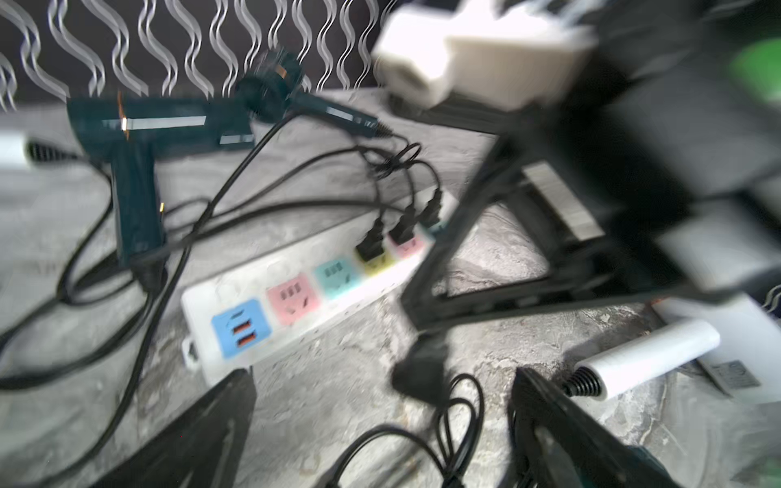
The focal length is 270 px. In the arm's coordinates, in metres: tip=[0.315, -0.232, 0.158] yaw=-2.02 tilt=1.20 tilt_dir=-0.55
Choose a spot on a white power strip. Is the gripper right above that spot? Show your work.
White power strip: pixel (295, 295)
Spot straight below the gripper: (336, 437)
Error right in the picture: about -0.047 m
Error up in the picture: about 0.089 m
Picture right, in the arm's axes = (cos(yaw), sin(yaw)) = (cos(-2.02), sin(-2.02)) = (-0.434, -0.901)
Picture up, in the arm's axes = (-sin(yaw), cos(yaw)) = (0.901, -0.434)
Move = error right * picture right + error up * picture up = -0.047 * (-0.434, -0.901) + 0.089 * (0.901, -0.434) = (0.101, 0.004) m
Goal = tip + move = (0.315, -0.232) + (0.101, 0.004) = (0.416, -0.228) m
Distance to move = sqrt(0.101^2 + 0.004^2) = 0.101 m
Lined up (within 0.02 m)? 0.101 >= 0.02, so no
